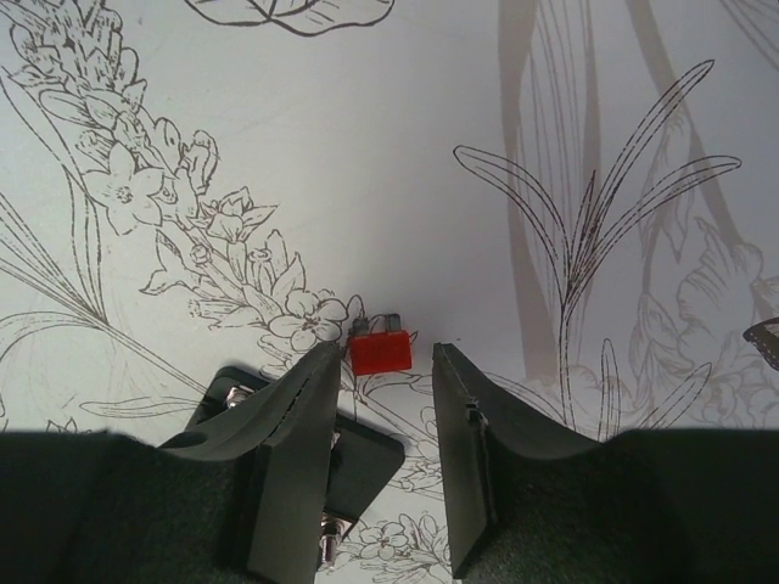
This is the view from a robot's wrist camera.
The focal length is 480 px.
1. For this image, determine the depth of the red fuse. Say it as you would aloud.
one hundred forty-eight millimetres
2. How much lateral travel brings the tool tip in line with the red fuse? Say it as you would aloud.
one millimetre right
